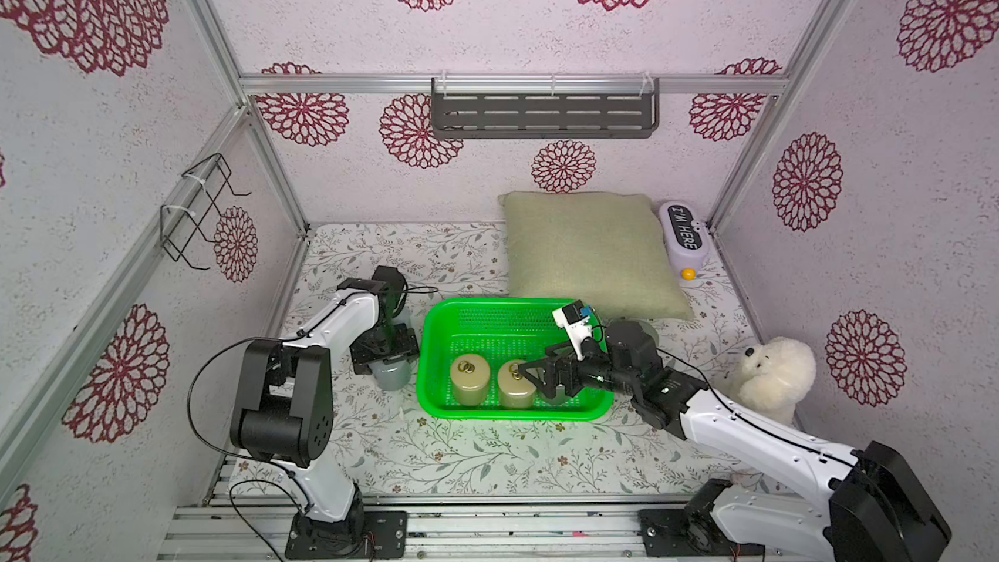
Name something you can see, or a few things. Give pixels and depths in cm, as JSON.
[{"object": "white plush seal toy", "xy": [772, 376], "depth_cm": 74.0}, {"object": "green linen cushion", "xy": [604, 248], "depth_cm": 100.9}]
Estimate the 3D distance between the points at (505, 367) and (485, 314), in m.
0.147
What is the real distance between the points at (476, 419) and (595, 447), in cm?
24.0
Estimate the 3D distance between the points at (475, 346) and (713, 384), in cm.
51.6
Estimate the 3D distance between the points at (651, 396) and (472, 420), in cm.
40.0
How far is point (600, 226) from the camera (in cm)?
105.8
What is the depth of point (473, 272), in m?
1.139
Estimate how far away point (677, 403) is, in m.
0.588
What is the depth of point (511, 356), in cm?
98.2
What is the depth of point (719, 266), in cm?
114.8
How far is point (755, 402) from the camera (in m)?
0.741
